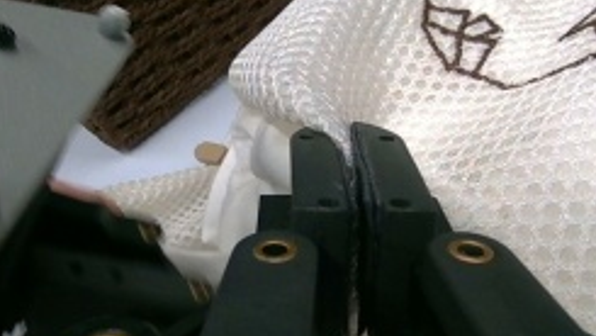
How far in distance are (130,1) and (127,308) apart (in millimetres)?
166

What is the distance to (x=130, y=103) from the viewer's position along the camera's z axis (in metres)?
0.267

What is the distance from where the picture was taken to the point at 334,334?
0.082m

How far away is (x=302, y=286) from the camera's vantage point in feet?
0.218

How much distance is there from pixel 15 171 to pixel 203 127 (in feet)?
0.704

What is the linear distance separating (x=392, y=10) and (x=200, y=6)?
13.1cm

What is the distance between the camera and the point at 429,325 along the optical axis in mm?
72

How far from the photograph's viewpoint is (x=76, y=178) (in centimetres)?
27.8

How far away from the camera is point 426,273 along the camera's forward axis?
7.2 cm

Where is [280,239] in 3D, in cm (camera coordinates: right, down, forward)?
(-0.2, 1.0, 7.6)

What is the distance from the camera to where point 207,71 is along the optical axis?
29.0cm

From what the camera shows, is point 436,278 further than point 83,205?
No

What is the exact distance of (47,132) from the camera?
7.2 centimetres

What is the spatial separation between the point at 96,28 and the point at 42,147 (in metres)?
0.035

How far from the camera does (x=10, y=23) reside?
0.272ft

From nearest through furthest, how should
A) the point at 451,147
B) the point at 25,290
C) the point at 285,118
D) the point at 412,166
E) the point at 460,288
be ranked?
the point at 460,288, the point at 412,166, the point at 25,290, the point at 285,118, the point at 451,147

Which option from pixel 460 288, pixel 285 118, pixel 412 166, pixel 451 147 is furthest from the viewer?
pixel 451 147

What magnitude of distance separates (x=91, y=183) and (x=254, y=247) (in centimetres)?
22.2

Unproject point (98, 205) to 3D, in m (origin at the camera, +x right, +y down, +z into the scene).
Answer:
(-0.055, 0.010, 0.145)

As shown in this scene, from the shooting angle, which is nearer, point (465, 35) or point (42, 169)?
point (42, 169)

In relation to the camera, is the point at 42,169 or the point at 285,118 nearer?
the point at 42,169

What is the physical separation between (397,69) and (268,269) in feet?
0.387

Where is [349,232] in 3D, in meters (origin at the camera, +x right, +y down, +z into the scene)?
(0.008, 0.010, 0.082)
